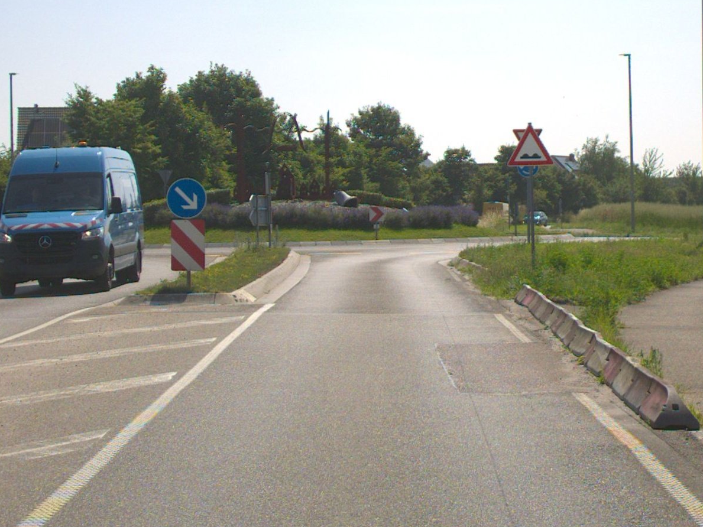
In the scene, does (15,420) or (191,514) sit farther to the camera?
(15,420)

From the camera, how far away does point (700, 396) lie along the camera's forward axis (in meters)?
15.5

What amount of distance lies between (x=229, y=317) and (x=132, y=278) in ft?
36.1

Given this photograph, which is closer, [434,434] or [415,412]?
[434,434]

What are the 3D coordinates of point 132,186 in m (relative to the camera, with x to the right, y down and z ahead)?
(-3.98, -1.39, 36.92)

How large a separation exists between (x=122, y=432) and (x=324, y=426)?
1.38 meters

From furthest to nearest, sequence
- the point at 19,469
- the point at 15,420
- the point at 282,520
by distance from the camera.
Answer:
the point at 15,420
the point at 19,469
the point at 282,520

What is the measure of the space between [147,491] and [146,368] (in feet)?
23.9

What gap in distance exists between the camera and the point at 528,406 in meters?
15.1

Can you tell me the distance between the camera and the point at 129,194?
120 ft

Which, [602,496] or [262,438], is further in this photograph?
[262,438]

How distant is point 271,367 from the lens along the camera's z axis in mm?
18068

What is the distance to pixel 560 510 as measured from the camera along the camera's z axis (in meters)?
10.00

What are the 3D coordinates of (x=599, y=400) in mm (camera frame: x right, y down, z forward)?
(1887, 1040, 15394)

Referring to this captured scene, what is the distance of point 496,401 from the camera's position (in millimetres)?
15349

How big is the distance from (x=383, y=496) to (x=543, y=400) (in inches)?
209

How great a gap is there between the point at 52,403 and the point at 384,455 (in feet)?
13.0

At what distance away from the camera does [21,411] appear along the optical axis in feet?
48.0

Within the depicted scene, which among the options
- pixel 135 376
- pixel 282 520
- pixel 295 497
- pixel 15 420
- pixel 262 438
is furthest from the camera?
pixel 135 376

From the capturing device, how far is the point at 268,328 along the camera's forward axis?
23419mm

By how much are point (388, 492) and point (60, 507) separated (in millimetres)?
1725

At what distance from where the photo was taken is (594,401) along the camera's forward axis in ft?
50.0

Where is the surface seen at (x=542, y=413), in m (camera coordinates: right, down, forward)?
(1.37, 1.08, 14.58)
